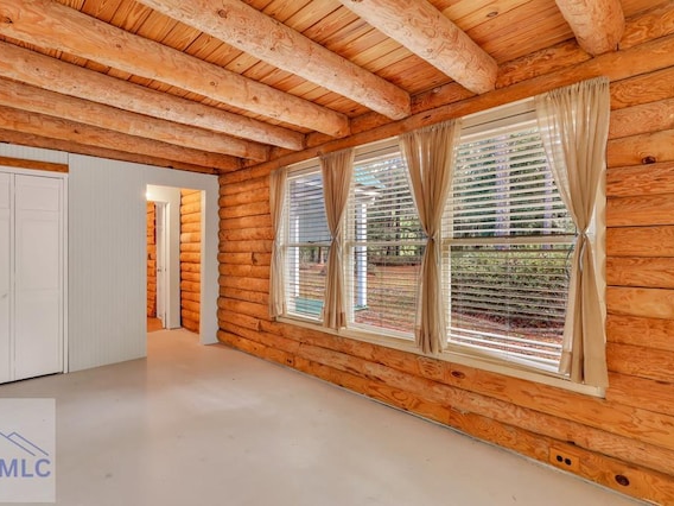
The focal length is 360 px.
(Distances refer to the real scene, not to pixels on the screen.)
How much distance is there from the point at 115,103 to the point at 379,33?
6.90ft

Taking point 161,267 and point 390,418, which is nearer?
point 390,418

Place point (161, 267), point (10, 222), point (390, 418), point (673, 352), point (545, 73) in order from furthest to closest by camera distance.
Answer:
point (161, 267) → point (10, 222) → point (390, 418) → point (545, 73) → point (673, 352)

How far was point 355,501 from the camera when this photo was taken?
6.55 feet

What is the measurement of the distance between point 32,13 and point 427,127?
2522 mm

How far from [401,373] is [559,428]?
3.82 ft

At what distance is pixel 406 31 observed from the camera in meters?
1.88

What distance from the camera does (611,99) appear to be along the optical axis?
7.00 ft

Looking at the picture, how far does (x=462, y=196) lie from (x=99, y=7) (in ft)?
8.40

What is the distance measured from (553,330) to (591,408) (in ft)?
1.54

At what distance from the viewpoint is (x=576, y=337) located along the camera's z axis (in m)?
2.15

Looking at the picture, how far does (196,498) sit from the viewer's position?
1986mm

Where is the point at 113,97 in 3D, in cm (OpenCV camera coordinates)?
(-173, -120, 275)

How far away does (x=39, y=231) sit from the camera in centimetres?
383

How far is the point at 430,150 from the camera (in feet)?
9.33

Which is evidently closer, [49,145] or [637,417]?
[637,417]

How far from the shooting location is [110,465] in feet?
7.41

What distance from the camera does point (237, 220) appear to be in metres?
5.04

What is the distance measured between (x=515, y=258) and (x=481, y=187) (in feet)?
1.85

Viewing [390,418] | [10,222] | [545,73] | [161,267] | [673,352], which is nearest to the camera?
[673,352]

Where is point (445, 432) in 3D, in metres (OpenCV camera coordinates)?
(0.82, 1.35, 2.74)

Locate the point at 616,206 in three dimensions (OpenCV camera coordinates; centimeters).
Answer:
(160, -27, 211)

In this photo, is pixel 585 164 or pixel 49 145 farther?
pixel 49 145
